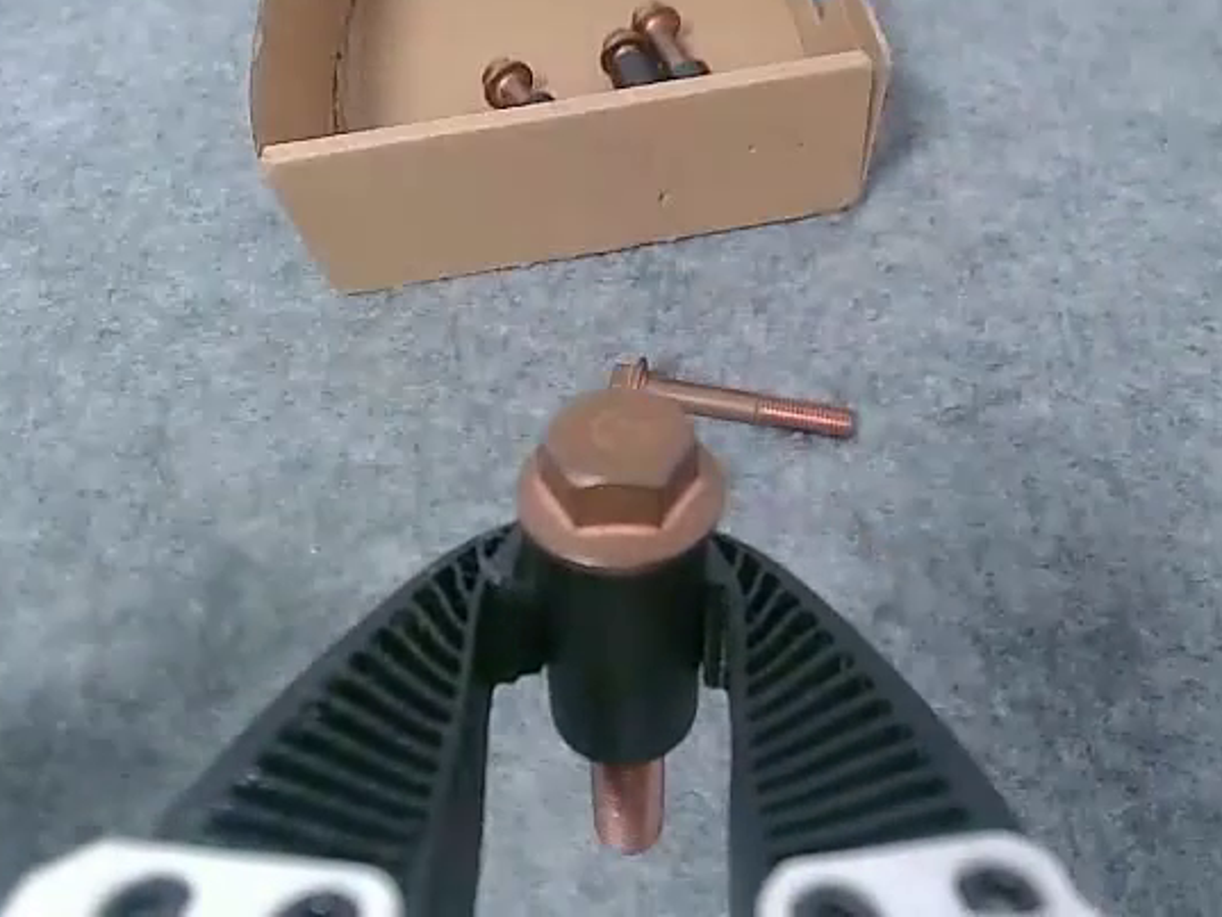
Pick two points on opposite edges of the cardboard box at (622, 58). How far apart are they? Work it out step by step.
Actual size ≈ 20.4 cm
Endpoints: (253, 58), (888, 58)
Apparent size = 888 − 253 = 635 px
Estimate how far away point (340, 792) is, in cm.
8.4
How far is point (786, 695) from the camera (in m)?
0.10
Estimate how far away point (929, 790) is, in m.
0.09
